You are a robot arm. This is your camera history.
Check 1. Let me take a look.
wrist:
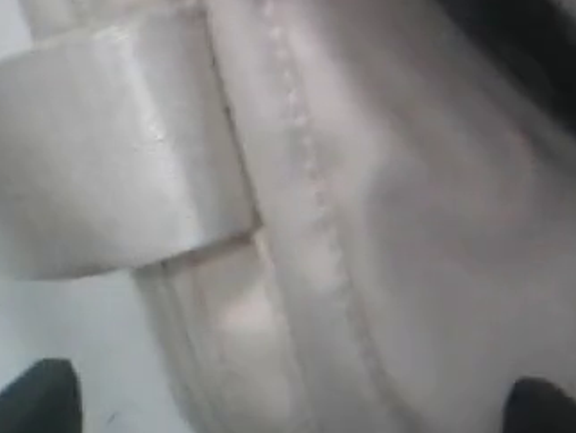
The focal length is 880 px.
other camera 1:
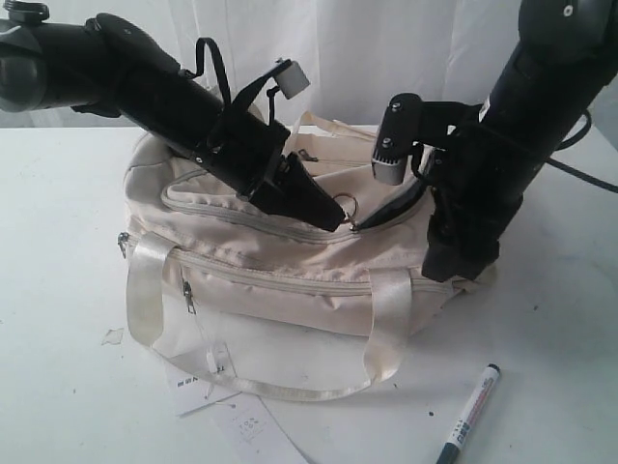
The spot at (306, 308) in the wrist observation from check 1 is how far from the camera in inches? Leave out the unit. 5.9
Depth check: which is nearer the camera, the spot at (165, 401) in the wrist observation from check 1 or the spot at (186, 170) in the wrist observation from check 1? spot at (186, 170) in the wrist observation from check 1
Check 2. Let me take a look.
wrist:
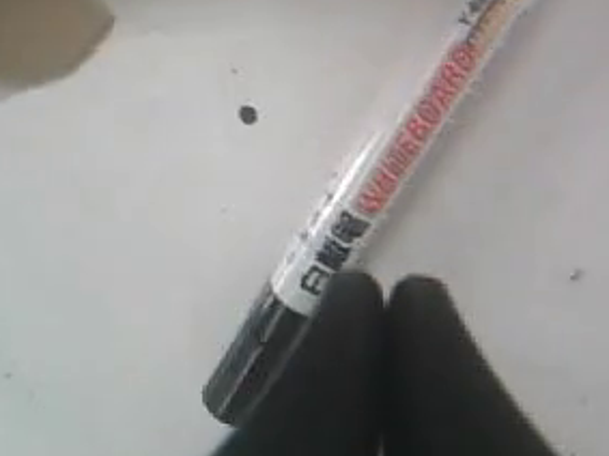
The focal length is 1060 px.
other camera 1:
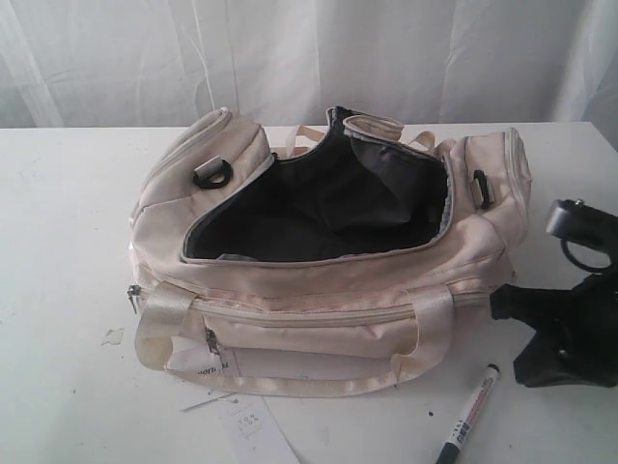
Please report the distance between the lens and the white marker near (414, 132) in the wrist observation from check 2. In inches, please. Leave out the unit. 8.0
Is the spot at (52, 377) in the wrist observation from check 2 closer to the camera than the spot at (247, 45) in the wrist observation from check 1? no
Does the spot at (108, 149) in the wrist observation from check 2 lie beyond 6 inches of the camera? yes
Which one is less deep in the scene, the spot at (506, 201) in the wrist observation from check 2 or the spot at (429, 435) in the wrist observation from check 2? spot at (429, 435) in the wrist observation from check 2
